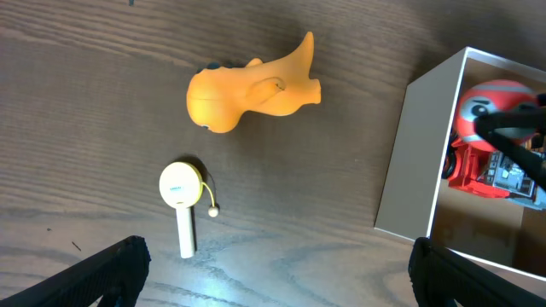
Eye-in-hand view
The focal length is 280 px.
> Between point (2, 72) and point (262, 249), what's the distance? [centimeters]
Looks like 35.8 cm.
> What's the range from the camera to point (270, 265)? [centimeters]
31.2 cm.
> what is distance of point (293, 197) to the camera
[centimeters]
The depth is 32.4 cm.
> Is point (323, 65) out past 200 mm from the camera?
Yes.
